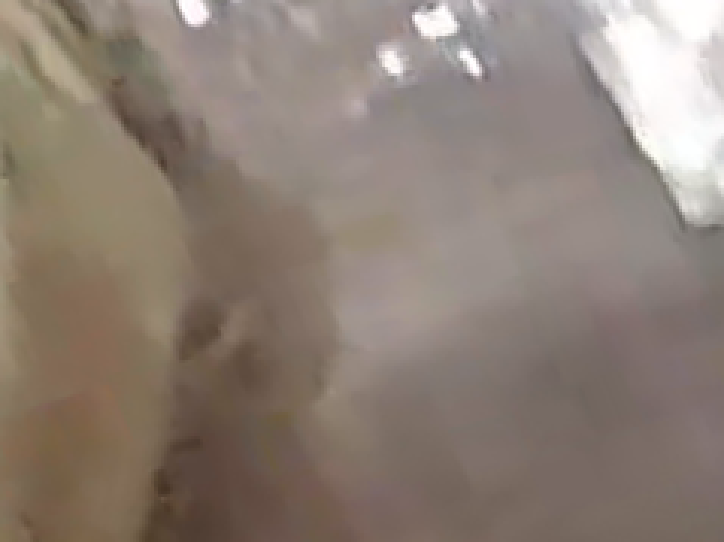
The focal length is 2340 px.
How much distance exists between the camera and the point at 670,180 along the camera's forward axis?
52.66 inches

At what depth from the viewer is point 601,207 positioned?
1.37 meters

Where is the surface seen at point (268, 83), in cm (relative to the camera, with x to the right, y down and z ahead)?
(-5.5, -11.1, 141.8)

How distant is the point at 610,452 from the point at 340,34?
0.33 meters

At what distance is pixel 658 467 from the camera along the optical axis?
133.7 cm

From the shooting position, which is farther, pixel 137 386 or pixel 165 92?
pixel 165 92

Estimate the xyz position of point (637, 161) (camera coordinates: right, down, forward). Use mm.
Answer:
(160, -64, 1365)

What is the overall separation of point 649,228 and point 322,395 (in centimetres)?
21.6

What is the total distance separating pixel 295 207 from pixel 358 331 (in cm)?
9.1

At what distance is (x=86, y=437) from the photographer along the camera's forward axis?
119.2 cm

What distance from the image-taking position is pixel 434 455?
132.5 centimetres

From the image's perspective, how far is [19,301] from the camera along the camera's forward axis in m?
1.19

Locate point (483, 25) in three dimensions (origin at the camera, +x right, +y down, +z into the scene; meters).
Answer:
(0.074, -0.149, 1.439)

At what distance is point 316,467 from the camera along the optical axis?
130.9cm

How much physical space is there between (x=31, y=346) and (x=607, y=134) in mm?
390

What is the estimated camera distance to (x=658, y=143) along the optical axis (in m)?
1.33

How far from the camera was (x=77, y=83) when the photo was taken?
137.1 centimetres

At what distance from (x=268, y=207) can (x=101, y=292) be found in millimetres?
193

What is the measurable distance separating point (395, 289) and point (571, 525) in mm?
169
